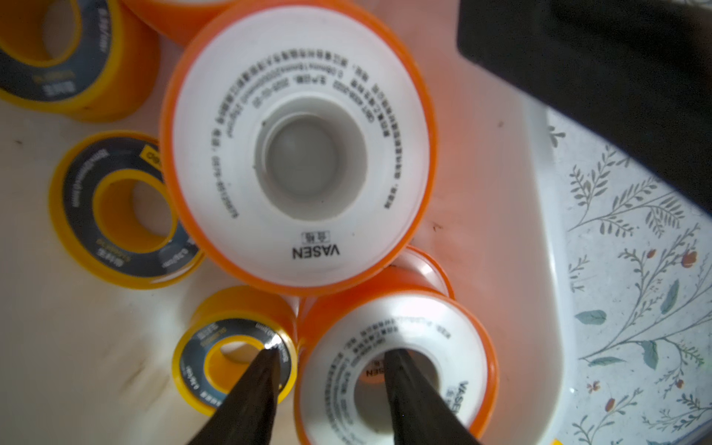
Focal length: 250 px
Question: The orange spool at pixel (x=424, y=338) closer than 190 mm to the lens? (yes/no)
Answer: yes

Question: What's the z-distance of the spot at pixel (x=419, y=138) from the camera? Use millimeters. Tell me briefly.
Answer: About 68 mm.

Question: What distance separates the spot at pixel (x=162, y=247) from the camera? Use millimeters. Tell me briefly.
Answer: Its depth is about 97 mm.

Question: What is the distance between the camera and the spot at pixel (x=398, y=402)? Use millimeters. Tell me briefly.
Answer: About 77 mm.

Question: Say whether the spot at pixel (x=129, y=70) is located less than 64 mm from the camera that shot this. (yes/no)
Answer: no

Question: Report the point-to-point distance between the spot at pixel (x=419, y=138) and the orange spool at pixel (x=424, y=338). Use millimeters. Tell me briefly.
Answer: That's roughly 58 mm.

